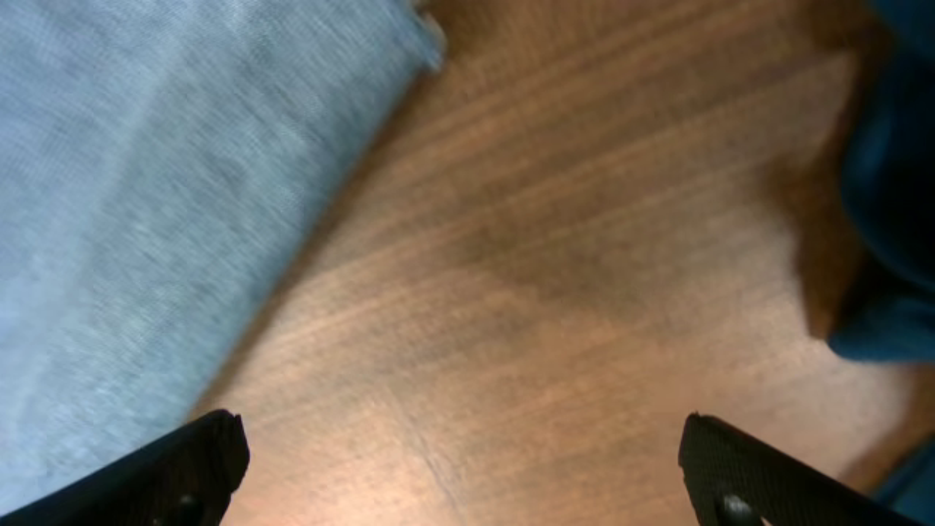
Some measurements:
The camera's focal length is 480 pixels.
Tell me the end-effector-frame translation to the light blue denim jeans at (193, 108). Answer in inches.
3.2 in to the left, 2.1 in up, 3.0 in forward
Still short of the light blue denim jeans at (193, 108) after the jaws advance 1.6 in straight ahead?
Yep
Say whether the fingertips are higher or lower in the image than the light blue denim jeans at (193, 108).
Lower
